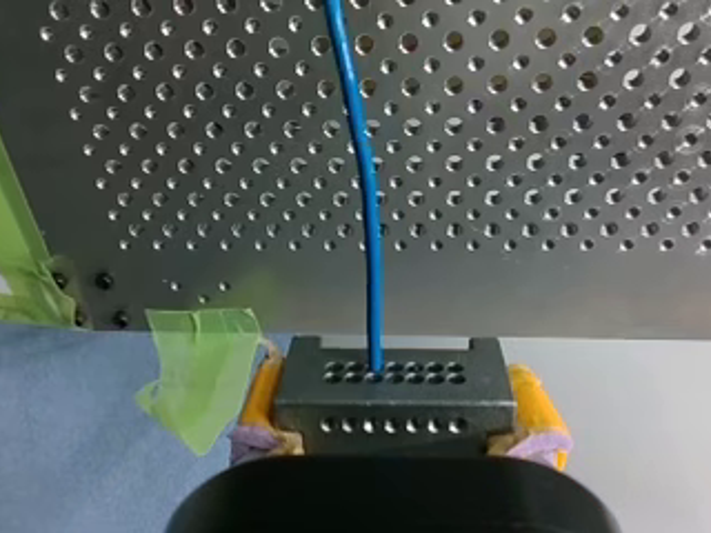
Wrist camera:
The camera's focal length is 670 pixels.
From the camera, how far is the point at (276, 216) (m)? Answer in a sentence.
The depth of the point at (276, 216) is 0.371 metres.
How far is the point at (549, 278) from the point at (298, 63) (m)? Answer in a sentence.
A straight line from the point at (549, 278) to the point at (298, 63) would be 0.178 metres long.
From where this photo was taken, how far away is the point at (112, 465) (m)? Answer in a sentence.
In this image, the depth of the point at (112, 465) is roughly 0.554 metres.
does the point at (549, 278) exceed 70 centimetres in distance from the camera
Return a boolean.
False
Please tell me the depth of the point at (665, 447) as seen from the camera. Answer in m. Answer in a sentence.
Looking through the camera, the point at (665, 447) is about 0.450 metres away.
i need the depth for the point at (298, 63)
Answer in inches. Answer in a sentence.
The point at (298, 63) has a depth from the camera of 12.5 inches.
